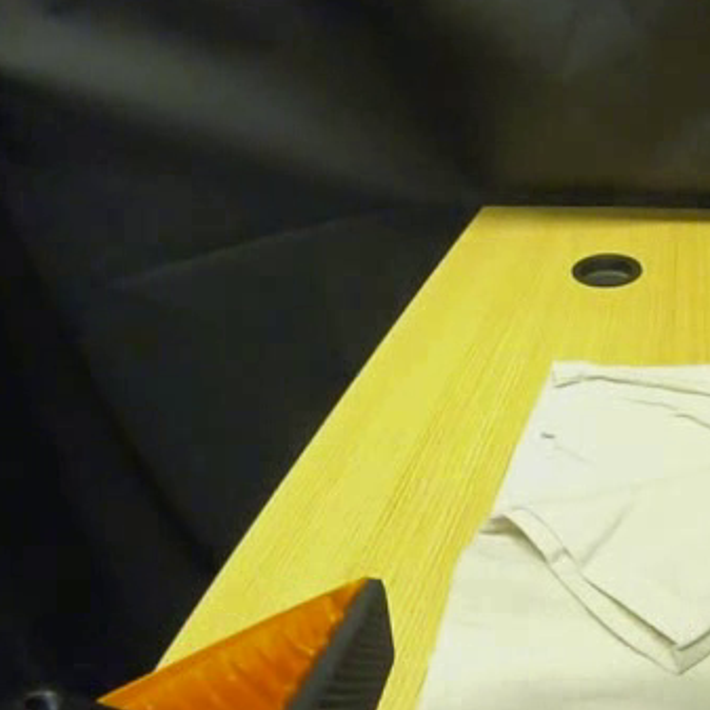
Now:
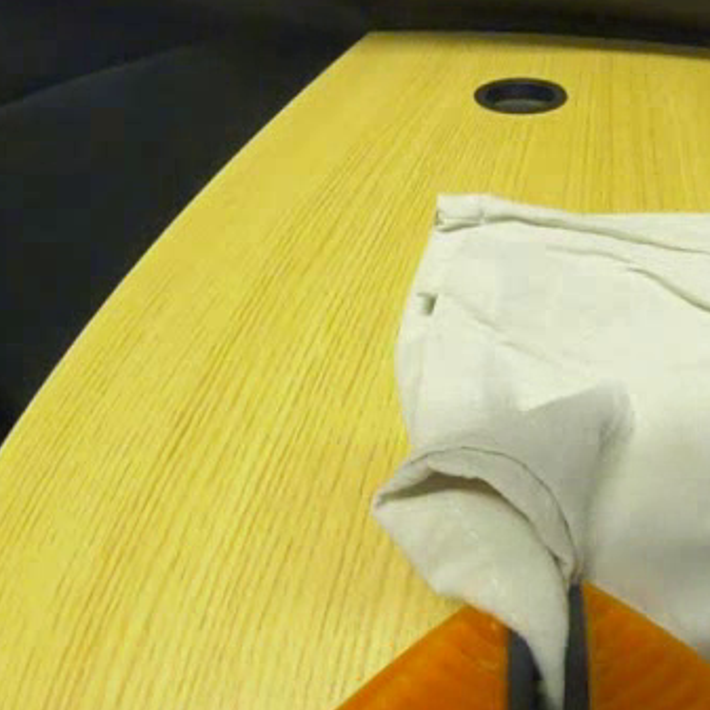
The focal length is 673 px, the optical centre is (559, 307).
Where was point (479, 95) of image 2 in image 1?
[575, 271]
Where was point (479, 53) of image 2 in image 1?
[573, 229]
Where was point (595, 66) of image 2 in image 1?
[664, 238]
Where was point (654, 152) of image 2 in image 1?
[706, 313]
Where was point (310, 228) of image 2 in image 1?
[459, 378]
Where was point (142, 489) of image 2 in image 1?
[362, 544]
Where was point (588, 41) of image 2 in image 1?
[660, 212]
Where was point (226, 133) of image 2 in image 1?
[368, 287]
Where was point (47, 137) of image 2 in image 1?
[213, 283]
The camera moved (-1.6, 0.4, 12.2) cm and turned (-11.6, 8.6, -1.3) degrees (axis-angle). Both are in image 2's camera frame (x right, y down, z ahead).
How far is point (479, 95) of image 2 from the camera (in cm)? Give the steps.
Same point in image 1: (575, 271)
Lens distortion: too large to triangulate
Depth by eye ~ 39.0 cm
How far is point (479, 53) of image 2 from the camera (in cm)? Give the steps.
Same point in image 1: (573, 229)
Lens distortion: too large to triangulate
Depth by eye ~ 45.3 cm
